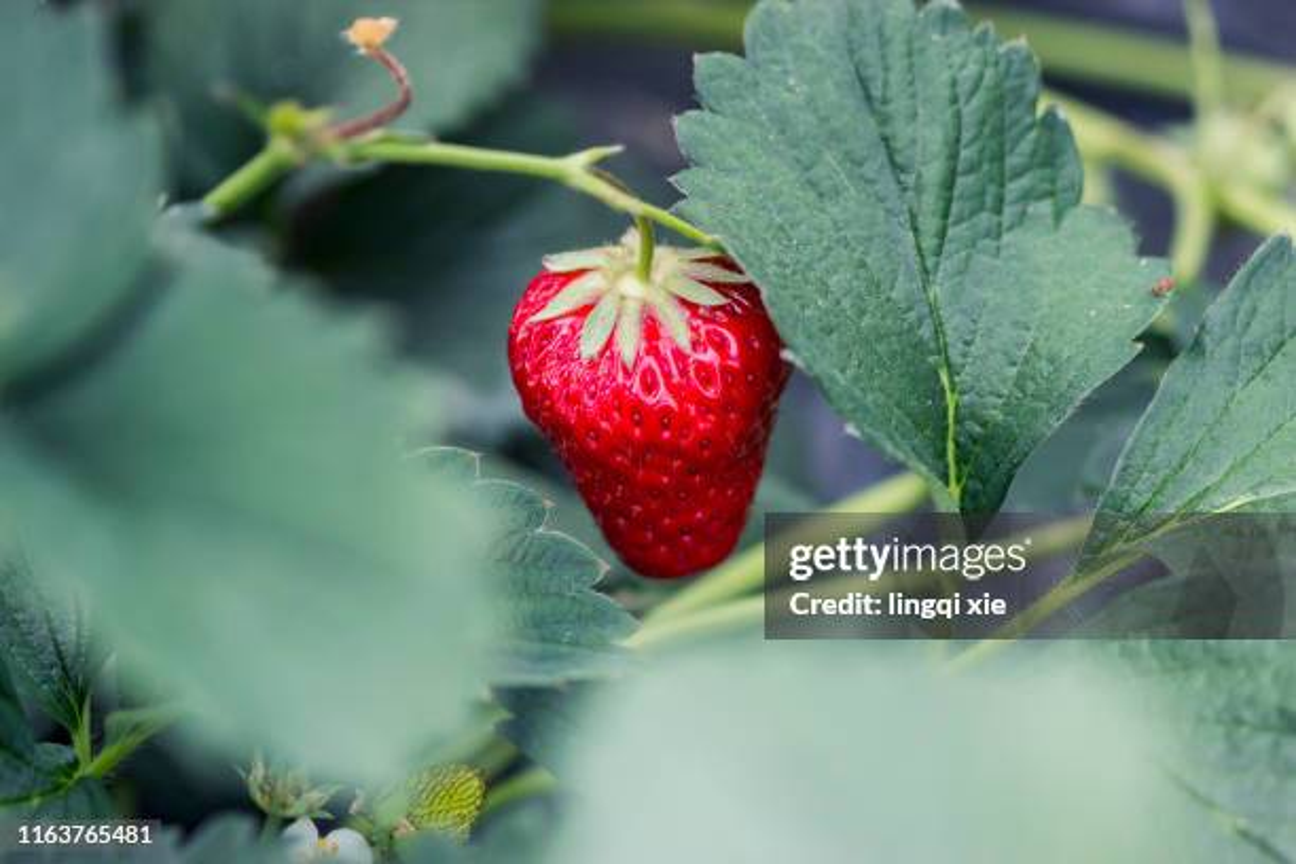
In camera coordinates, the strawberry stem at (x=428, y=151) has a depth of 31cm.
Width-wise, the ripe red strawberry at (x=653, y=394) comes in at 3cm.
